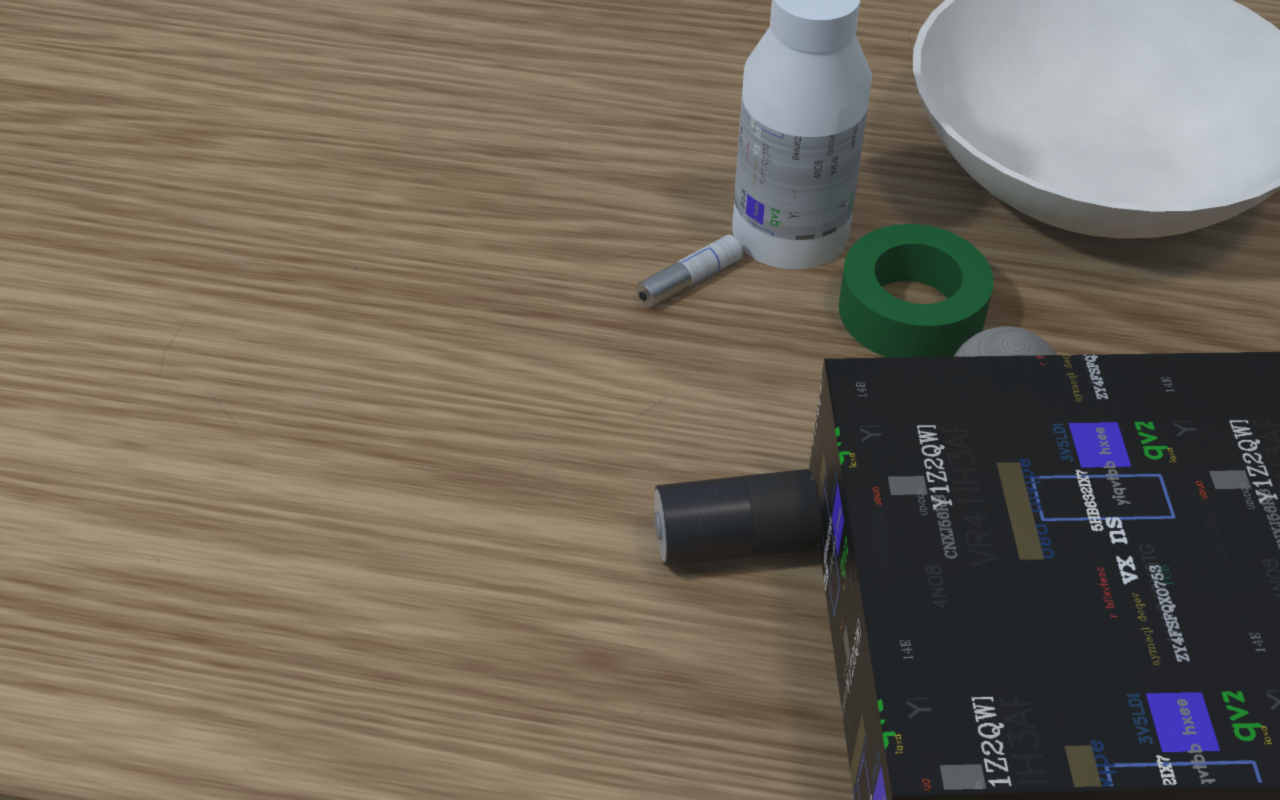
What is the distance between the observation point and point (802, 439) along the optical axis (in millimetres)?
566

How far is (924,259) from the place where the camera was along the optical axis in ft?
2.007

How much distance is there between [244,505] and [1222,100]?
421 mm

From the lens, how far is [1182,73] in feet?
2.241

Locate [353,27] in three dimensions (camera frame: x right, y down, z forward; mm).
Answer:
(-127, -165, 727)

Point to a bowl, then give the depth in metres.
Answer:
[1108, 108], 0.688 metres

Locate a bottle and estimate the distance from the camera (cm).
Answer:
[801,134], 57.8 cm

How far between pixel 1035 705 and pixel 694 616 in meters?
0.122

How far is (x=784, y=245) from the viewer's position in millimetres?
616

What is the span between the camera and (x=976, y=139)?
2.184ft

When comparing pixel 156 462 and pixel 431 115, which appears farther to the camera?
pixel 431 115

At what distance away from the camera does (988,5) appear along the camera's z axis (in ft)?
2.234

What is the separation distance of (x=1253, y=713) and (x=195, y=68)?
500 mm

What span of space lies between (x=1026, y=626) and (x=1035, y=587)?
1.4 cm

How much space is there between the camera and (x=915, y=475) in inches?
19.02

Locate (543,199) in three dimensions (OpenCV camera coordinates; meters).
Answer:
(-0.038, -0.079, 0.650)

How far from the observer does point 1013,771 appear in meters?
0.417

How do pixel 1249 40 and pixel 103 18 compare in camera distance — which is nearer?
pixel 1249 40

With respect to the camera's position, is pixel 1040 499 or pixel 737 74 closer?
pixel 1040 499
